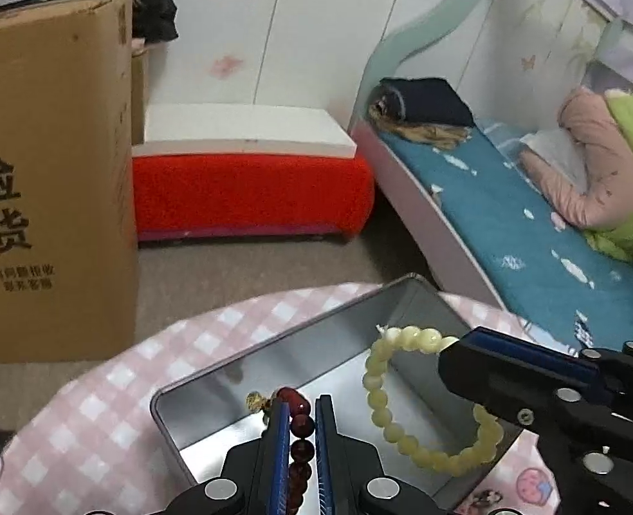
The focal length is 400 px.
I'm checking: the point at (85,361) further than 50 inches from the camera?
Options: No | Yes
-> No
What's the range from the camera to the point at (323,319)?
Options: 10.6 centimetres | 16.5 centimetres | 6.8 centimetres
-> 16.5 centimetres
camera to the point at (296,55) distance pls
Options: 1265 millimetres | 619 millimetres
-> 1265 millimetres
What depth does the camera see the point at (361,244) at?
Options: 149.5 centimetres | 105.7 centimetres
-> 149.5 centimetres
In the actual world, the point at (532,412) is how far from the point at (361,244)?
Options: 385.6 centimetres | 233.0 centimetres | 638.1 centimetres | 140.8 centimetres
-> 140.8 centimetres
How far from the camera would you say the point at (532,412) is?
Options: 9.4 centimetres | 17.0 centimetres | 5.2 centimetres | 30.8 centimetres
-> 9.4 centimetres
